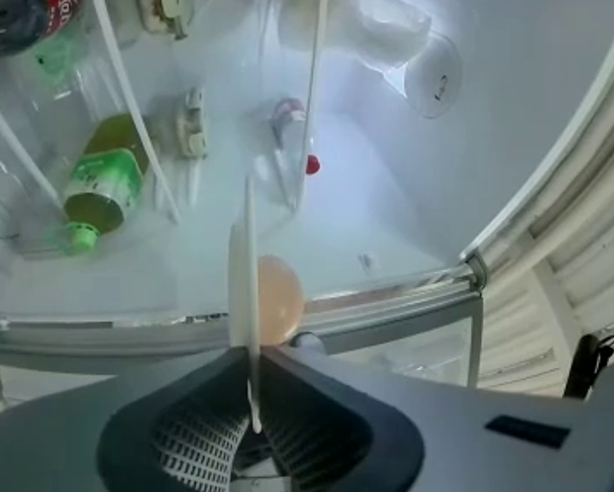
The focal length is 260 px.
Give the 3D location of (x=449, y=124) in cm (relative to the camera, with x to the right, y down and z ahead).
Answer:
(20.8, -16.6, 33.4)

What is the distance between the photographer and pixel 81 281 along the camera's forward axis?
309 mm

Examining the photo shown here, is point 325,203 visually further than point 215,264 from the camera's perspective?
Yes

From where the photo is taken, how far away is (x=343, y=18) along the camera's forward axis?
10.73 inches

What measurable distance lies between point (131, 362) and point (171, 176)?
32.2 centimetres

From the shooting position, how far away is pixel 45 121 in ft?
0.94

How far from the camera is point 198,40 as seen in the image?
36.0 centimetres

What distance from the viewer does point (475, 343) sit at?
1.246 ft

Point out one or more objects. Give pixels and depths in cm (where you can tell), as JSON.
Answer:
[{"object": "plate", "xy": [243, 282]}, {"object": "cola bottle", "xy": [19, 7]}, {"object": "egg", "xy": [279, 296], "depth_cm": 15.3}, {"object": "green bottle", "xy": [105, 186], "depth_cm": 28.2}]

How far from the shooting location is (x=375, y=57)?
318 mm

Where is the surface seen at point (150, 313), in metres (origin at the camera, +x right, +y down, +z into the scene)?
(-0.209, 0.098, 0.309)

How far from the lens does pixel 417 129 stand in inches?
15.82

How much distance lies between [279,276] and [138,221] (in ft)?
1.14

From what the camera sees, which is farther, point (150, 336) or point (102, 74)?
point (102, 74)

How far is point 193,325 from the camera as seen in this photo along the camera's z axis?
0.31 m

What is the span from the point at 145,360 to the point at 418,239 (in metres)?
0.44

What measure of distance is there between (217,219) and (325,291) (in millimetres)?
204
